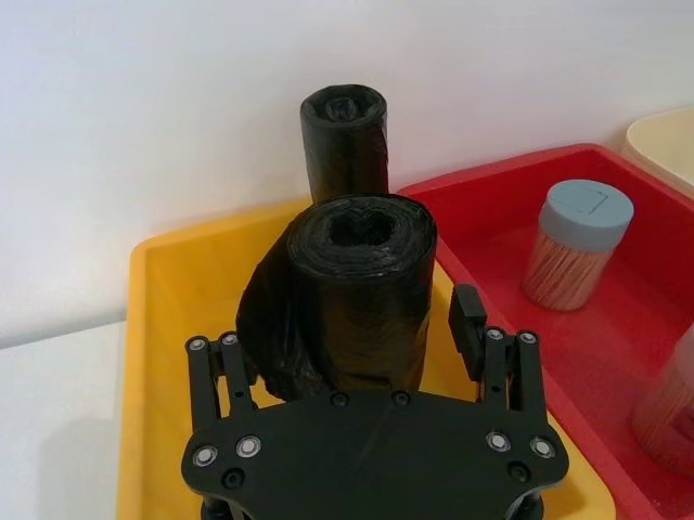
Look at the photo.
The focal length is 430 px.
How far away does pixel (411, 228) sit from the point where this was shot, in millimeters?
Around 128 mm

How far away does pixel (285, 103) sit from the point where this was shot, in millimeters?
Around 255 mm

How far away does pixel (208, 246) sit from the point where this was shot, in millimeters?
Around 297 mm

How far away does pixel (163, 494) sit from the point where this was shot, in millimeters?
Around 178 mm

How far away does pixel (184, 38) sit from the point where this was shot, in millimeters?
Around 216 mm

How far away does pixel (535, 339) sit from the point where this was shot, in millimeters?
Around 148 mm

